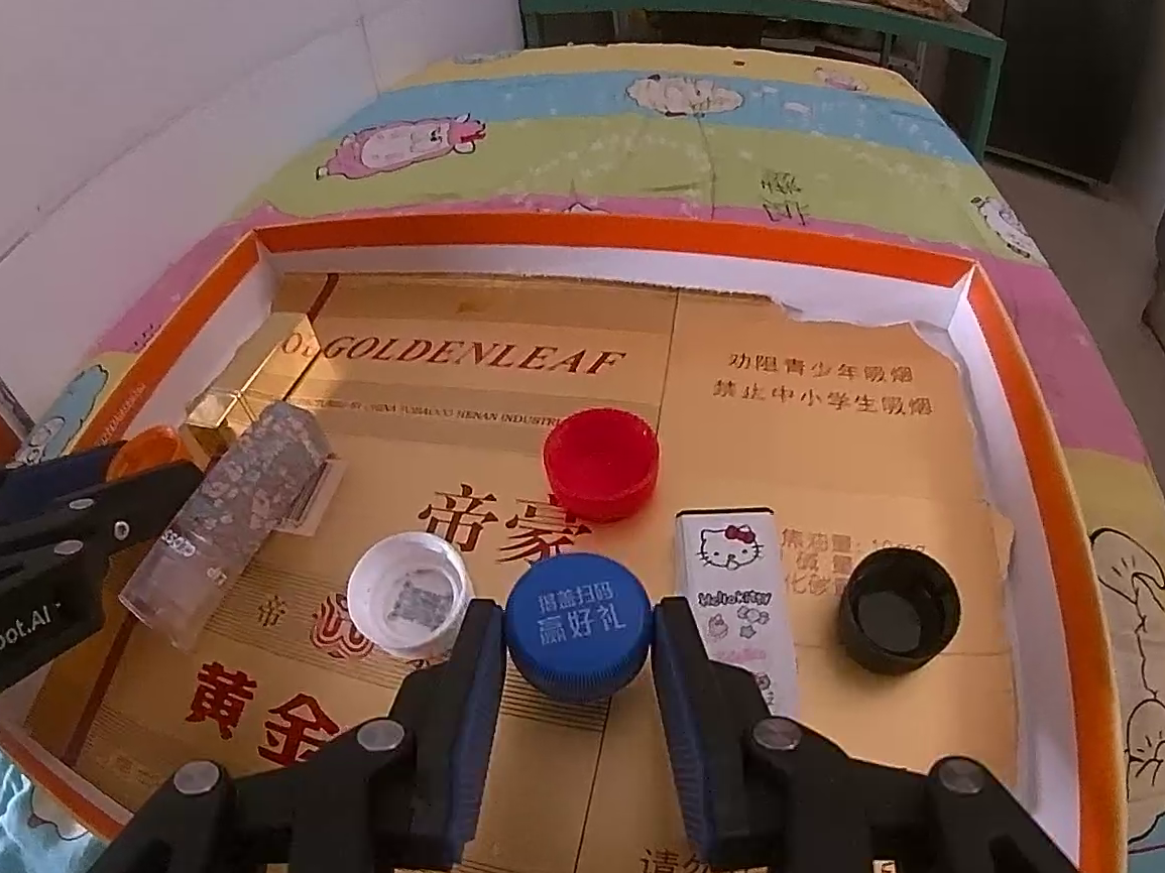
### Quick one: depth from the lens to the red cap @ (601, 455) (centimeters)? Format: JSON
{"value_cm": 16.8}

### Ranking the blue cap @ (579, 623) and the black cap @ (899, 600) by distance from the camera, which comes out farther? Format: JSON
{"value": "black cap"}

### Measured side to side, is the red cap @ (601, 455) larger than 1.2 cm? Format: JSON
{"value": true}

